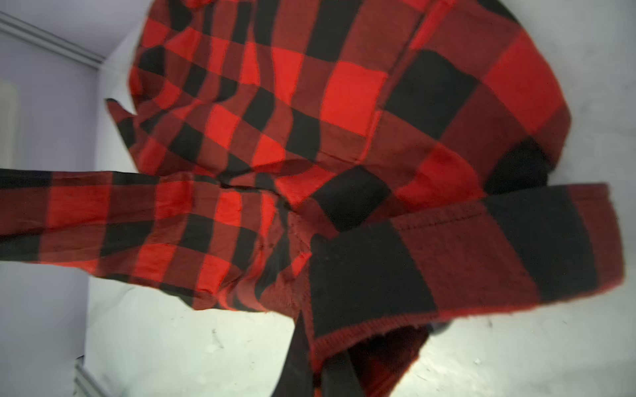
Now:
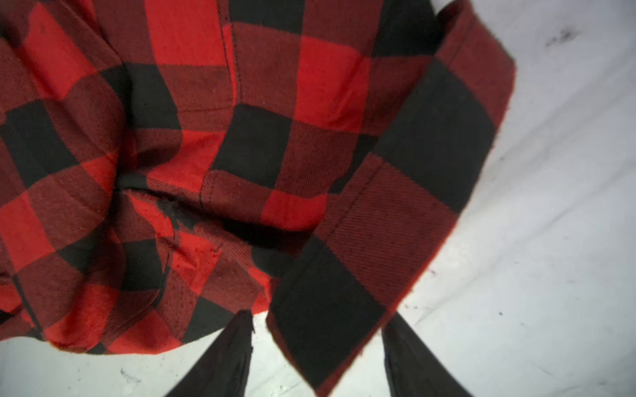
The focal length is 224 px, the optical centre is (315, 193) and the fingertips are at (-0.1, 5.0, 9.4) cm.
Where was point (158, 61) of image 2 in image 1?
[321, 118]
